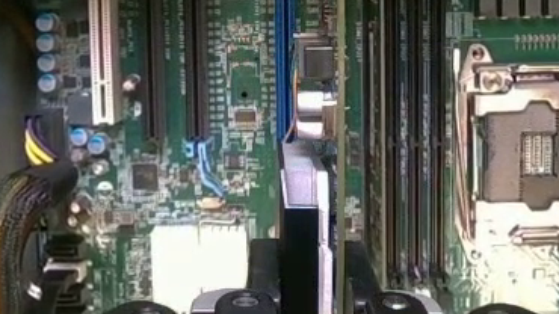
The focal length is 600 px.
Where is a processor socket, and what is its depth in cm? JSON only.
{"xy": [538, 126], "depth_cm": 27.2}
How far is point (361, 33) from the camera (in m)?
0.27
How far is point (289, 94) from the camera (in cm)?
26.8
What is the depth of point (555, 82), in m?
0.27
